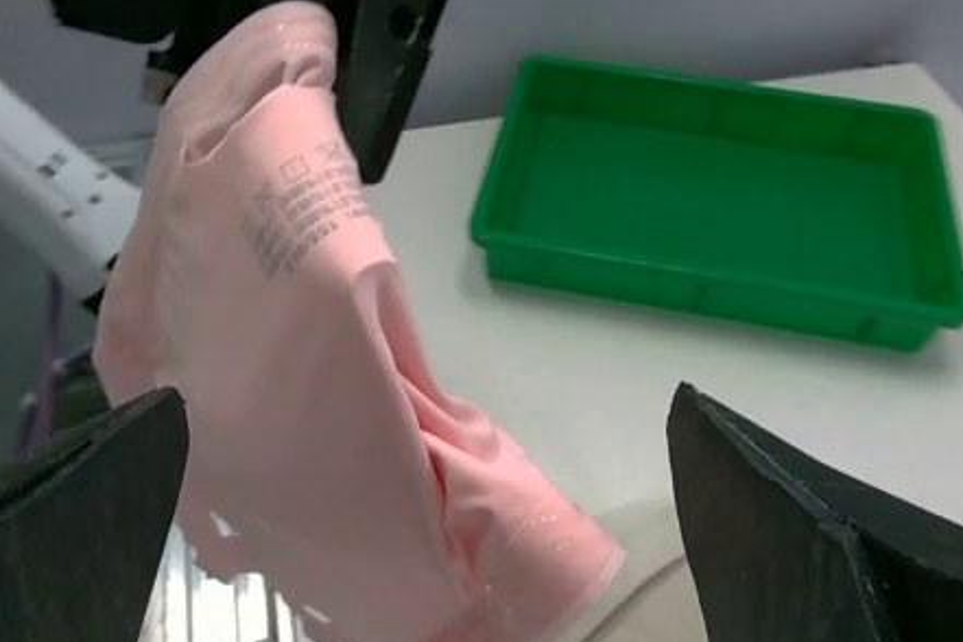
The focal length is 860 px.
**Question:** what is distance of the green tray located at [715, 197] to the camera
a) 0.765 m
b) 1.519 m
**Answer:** a

